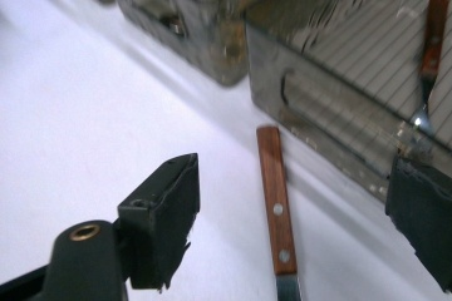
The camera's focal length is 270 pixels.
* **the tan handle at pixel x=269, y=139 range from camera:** 18.6 cm
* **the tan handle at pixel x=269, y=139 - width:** 1.3 cm
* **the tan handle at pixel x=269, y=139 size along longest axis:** 9.4 cm
